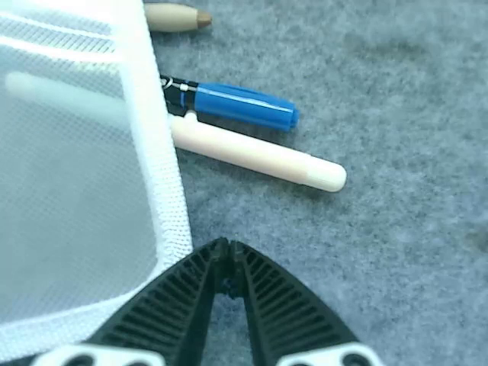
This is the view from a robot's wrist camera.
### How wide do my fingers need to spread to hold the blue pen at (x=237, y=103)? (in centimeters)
approx. 1.3 cm

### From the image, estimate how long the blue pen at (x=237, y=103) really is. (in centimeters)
approx. 5.3 cm

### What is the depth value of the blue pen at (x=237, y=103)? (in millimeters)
approx. 132 mm

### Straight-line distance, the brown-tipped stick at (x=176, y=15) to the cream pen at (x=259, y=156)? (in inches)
approx. 2.7 in

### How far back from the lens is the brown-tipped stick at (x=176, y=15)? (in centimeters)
approx. 14.1 cm

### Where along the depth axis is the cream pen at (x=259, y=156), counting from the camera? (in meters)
approx. 0.131 m

